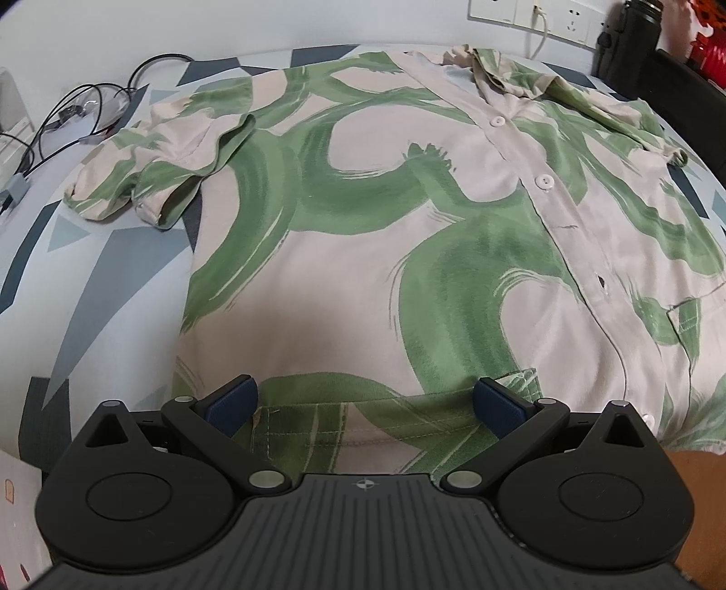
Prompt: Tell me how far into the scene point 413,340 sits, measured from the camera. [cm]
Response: The camera is 14.9 centimeters from point 413,340.

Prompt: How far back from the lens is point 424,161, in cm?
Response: Estimated at 21.0 centimeters.

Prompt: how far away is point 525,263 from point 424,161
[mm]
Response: Roughly 96 millimeters.

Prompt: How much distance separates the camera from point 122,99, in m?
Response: The camera is 0.357 meters from point 122,99.

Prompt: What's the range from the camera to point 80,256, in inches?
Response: The camera is 7.6 inches from point 80,256.

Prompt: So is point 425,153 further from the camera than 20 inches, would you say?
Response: nope

